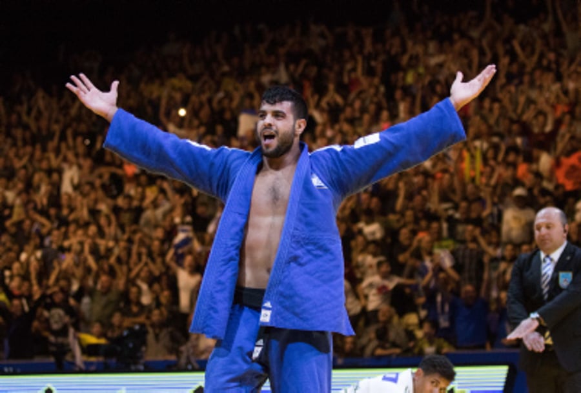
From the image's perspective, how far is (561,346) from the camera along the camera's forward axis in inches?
456

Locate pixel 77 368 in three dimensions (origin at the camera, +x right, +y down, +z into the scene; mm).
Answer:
(-2250, 1818, 18234)

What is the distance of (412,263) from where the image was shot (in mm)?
18891

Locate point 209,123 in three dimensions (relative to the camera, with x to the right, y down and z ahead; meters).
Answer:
(-1.18, -1.06, 25.14)

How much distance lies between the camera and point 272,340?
721cm

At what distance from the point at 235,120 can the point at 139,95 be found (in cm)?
344

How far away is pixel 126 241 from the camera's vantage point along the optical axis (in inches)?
864

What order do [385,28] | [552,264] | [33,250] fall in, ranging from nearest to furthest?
[552,264]
[33,250]
[385,28]

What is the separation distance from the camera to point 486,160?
20422 millimetres

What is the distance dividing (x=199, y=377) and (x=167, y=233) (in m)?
9.51

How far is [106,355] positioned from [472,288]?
4006 mm

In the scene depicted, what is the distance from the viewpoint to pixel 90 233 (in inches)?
877

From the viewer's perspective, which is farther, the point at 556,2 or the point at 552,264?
the point at 556,2

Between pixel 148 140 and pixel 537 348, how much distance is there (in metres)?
4.32

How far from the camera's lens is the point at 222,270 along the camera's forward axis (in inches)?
286

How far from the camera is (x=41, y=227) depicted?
2325 cm

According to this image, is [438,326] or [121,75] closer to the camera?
[438,326]

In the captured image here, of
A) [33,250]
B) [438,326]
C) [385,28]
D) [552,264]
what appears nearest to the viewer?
[552,264]

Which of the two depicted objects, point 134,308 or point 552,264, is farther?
point 134,308

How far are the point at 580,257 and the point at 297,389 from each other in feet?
17.0

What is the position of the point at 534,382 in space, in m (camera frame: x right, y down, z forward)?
(1.67, 1.27, 11.80)

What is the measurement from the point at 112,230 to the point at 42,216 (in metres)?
1.48

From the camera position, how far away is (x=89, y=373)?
488 inches
